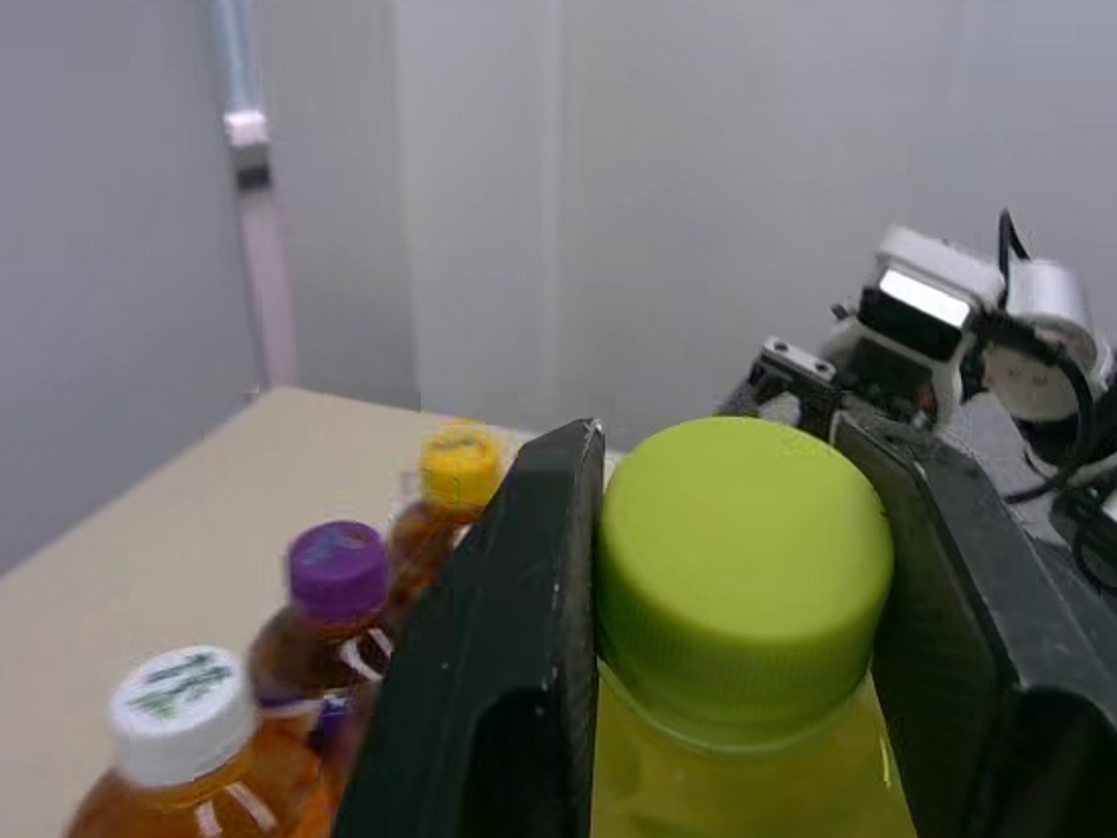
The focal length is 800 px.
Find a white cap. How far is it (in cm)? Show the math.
Pixel: (183, 713)
Opposite edges: (162, 654), (196, 779)
Apparent size = sqrt((196 - 162)**2 + (779 - 654)**2) = 130 px
True size ~ 3.3 cm
Depth = focal length * true size / apparent size = 800 * 3.3 / 130 = 20.3 cm
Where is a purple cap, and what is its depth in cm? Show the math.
Pixel: (334, 557)
Opposite edges: (337, 523), (337, 622)
Apparent size = 622 - 523 = 99 px
True size ~ 3.1 cm
Depth = focal length * true size / apparent size = 800 * 3.1 / 99 = 25.1 cm
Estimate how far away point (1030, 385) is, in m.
0.377
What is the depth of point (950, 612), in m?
0.065
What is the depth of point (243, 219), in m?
0.908
